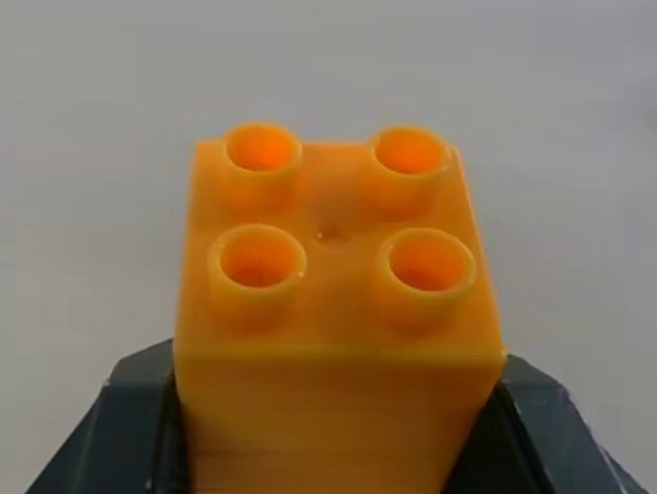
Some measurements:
| measured depth of the spot at pixel (395, 135) | 91 mm |
| the spot at pixel (319, 436) depth (from camera) | 81 mm |
| the spot at pixel (392, 365) z-depth | 74 mm |
| the spot at pixel (561, 434) to the spot at pixel (323, 331) dist | 25 mm |
| camera-to-spot at pixel (196, 268) distance | 80 mm |
| camera depth of the spot at pixel (561, 434) | 73 mm |
| spatial distance the spot at pixel (395, 135) to the spot at pixel (196, 268) | 29 mm |
| the spot at pixel (384, 198) distance from viewpoint | 87 mm |
